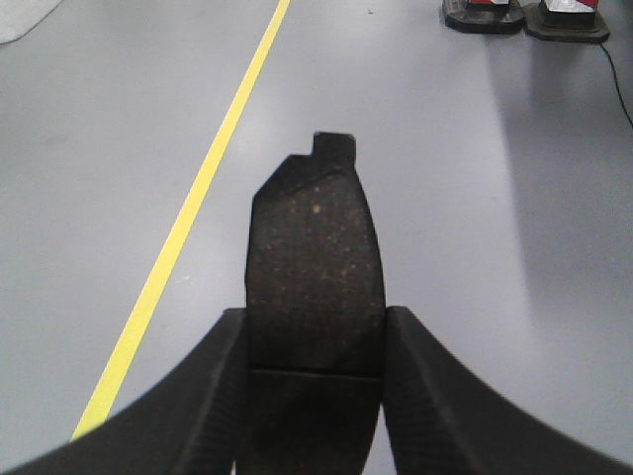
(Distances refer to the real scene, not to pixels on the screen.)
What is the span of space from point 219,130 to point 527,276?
3.825 feet

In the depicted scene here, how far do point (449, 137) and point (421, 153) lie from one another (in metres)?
0.15

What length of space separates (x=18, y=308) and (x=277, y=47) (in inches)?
60.98

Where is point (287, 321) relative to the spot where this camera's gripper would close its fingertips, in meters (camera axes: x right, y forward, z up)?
(-0.007, -0.006, 0.007)

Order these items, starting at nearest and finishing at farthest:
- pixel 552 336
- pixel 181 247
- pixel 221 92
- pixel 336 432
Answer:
pixel 336 432 → pixel 552 336 → pixel 181 247 → pixel 221 92

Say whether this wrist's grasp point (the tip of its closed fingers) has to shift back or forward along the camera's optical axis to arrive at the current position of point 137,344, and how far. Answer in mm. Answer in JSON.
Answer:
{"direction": "forward", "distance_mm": 1089}

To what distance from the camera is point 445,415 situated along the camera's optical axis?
2.89 inches

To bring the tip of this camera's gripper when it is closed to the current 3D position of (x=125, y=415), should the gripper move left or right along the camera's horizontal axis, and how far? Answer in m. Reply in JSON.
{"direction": "left", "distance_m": 0.028}

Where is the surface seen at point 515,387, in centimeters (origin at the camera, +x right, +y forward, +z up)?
(45.8, 112.7, -37.9)

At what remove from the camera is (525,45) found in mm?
2247

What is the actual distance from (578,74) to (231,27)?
5.205 feet

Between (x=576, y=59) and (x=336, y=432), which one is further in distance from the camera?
(x=576, y=59)

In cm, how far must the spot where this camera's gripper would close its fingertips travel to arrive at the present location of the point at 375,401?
2.2

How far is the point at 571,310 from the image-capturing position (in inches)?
49.87

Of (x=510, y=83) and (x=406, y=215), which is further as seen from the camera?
(x=510, y=83)

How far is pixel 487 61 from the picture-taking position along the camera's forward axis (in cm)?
215.0

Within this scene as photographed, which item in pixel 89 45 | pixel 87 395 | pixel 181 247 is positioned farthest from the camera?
pixel 89 45

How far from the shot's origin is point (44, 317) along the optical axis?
1.27 m

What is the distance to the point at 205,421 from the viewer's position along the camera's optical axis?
72 mm

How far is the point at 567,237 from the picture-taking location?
1437mm

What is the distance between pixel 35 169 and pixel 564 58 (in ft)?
7.11

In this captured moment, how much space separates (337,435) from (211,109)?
1.91 m

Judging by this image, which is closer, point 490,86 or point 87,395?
point 87,395

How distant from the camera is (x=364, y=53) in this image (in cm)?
221.0

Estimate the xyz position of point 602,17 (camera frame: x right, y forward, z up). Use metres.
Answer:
(1.363, 2.334, 0.972)

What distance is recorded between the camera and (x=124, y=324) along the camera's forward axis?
1.25 metres

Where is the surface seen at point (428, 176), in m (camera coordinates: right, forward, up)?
(0.377, 1.628, 0.151)
